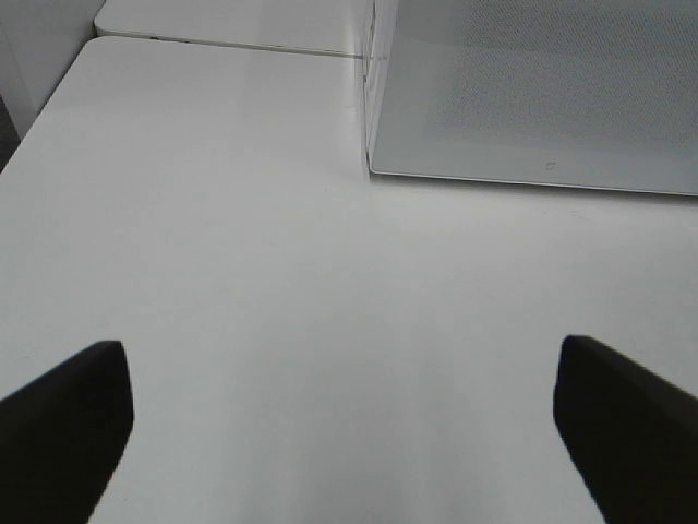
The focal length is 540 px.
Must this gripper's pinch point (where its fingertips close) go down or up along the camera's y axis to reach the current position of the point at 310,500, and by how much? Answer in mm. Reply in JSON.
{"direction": "down", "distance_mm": 133}

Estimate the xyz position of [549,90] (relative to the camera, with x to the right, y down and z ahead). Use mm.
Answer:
(170, -125, 457)

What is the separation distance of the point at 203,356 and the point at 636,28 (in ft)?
1.348

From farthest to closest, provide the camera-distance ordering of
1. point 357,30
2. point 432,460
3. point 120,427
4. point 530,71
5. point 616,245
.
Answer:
point 357,30
point 616,245
point 530,71
point 432,460
point 120,427

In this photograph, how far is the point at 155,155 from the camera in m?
0.544

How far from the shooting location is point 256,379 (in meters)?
0.391

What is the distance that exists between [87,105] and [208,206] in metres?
0.209

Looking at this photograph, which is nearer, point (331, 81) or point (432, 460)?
point (432, 460)

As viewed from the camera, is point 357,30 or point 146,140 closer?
point 146,140

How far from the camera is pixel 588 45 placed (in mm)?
426

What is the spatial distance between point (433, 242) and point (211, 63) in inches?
14.50

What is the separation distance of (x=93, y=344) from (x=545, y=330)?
351mm

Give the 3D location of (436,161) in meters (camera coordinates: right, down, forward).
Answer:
(0.086, -0.074, 0.514)

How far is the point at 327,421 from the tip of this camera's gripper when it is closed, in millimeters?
272

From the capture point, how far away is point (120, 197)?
50.2cm

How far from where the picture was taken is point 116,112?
1.915ft

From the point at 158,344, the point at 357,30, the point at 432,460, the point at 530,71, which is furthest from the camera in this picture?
the point at 357,30

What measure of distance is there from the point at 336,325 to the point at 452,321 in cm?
9.4

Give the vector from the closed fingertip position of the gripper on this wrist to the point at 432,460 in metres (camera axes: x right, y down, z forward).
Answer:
(0.057, 0.117, 0.243)

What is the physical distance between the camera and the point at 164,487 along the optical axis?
0.337 m

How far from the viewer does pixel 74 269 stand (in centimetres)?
44.2

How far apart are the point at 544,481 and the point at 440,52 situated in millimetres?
322

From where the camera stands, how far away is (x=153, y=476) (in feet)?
1.120

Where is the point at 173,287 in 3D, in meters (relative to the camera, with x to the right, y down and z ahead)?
(-0.140, 0.040, 0.438)

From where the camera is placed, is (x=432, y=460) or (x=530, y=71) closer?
(x=432, y=460)

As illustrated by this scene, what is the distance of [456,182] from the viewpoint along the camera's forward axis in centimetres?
55.1

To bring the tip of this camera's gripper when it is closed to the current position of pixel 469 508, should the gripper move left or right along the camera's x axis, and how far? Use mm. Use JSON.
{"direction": "right", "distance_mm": 78}
